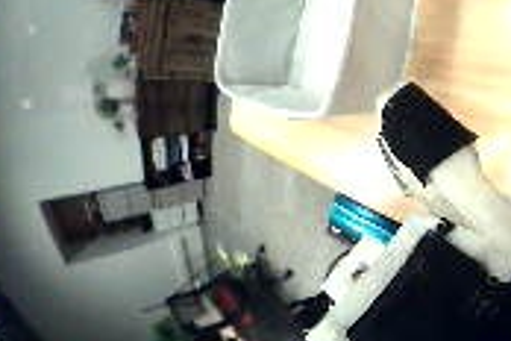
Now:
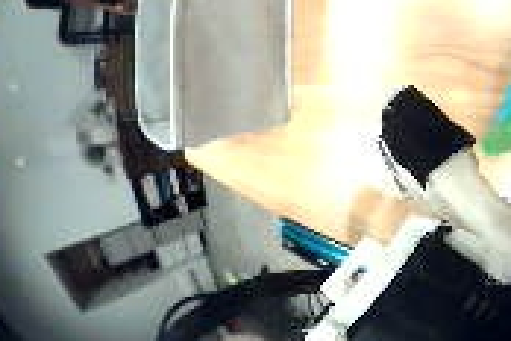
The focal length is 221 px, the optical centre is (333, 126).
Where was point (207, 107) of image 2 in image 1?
[353, 79]
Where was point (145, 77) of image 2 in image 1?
[232, 31]
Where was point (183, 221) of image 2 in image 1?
[185, 189]
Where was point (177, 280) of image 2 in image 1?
[168, 246]
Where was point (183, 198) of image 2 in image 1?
[190, 165]
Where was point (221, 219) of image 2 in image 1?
[224, 192]
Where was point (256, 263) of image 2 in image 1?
[253, 241]
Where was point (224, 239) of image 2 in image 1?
[222, 213]
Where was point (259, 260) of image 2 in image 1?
[257, 239]
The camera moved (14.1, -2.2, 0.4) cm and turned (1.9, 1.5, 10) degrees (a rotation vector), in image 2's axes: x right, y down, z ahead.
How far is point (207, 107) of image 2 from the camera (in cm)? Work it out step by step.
Match in image 1: (353, 79)
Lens distortion: too large to triangulate
Estimated depth ≈ 21.7 cm
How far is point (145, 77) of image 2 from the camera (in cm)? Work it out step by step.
Match in image 1: (232, 31)
Lens distortion: too large to triangulate
Estimated depth ≈ 31.5 cm
